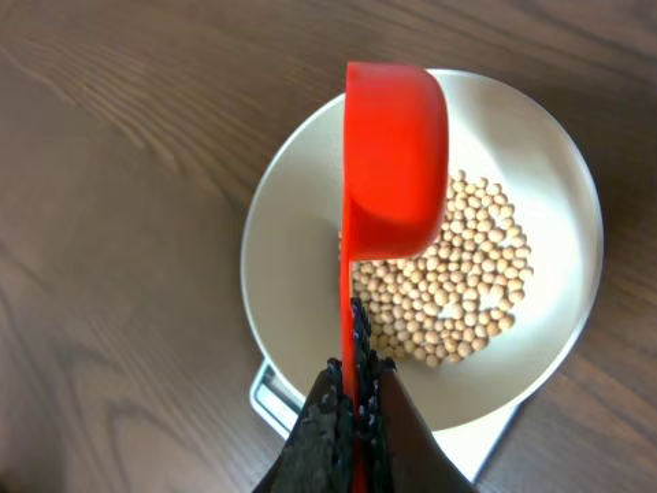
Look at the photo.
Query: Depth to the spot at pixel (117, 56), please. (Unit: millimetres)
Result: 523 millimetres.
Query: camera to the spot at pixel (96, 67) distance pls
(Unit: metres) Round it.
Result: 0.54 metres.
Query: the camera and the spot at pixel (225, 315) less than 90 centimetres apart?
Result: Yes.
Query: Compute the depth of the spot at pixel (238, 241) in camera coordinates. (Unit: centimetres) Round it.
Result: 38 centimetres.
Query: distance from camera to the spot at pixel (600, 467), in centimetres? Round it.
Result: 23 centimetres.
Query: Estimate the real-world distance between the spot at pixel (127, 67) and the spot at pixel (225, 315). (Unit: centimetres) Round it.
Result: 33 centimetres.
